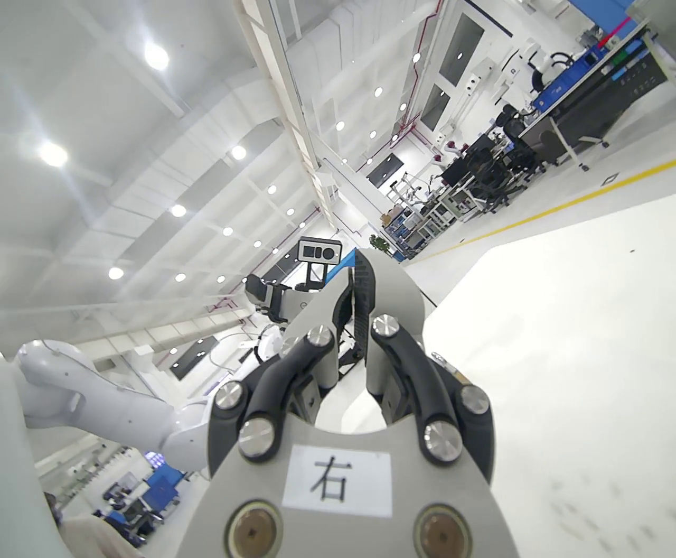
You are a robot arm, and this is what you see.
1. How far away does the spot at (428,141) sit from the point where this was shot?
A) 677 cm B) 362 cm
A) 677 cm
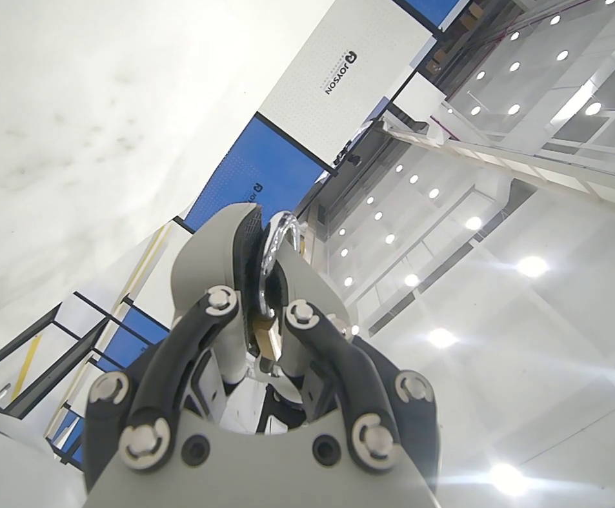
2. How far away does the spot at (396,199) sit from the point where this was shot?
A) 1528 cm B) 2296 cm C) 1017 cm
C) 1017 cm
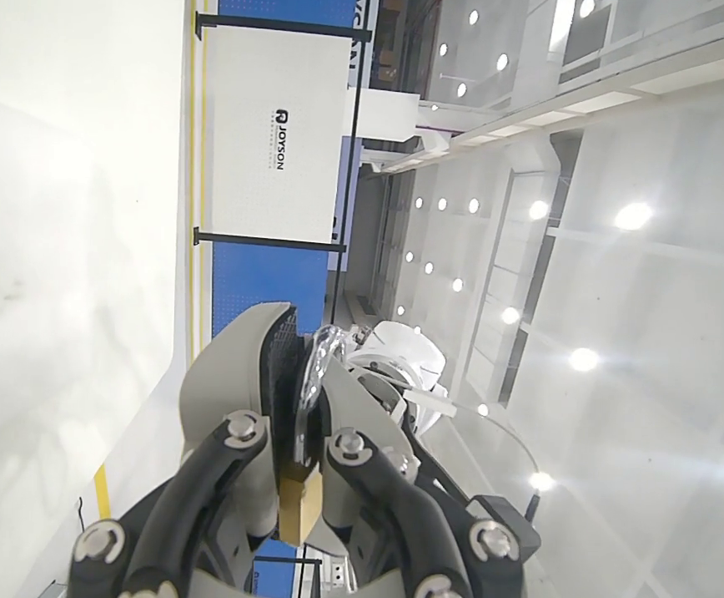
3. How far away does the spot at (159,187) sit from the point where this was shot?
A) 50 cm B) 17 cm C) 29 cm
A) 50 cm
